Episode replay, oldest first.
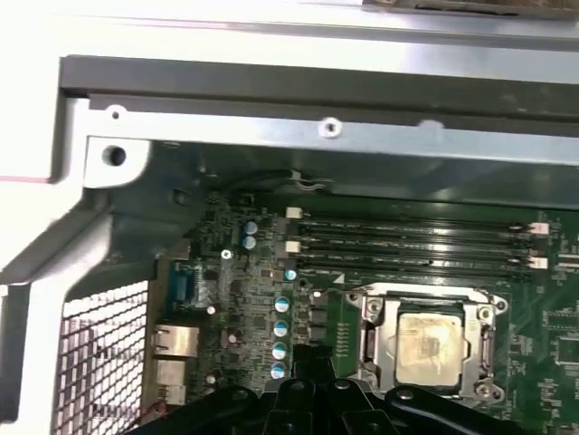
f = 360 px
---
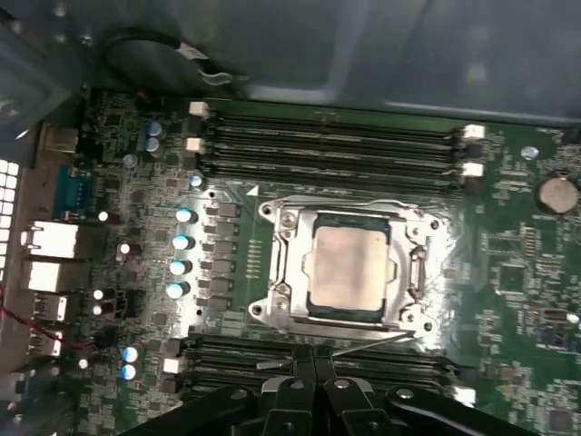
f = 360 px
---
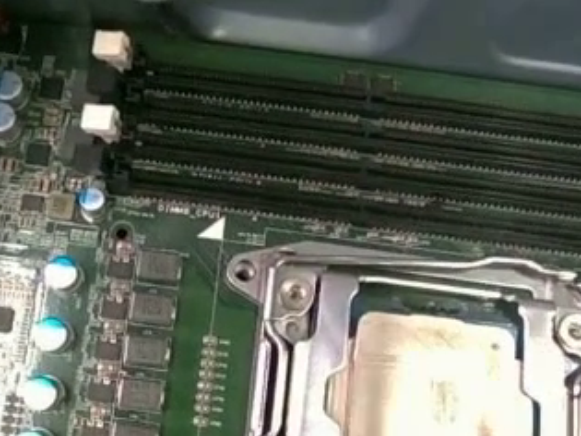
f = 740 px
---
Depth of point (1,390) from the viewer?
I'd say 0.170 m.
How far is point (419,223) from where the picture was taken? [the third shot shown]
It's 0.195 m away.
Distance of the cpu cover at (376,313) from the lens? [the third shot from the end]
Estimated at 0.221 m.
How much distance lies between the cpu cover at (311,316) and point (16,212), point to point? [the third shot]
The distance is about 0.079 m.
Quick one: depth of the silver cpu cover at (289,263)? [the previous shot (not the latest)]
The camera is 0.196 m from the silver cpu cover at (289,263).
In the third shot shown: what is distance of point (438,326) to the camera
Depth: 0.182 m.
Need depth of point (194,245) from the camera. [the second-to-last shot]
Close to 0.202 m.
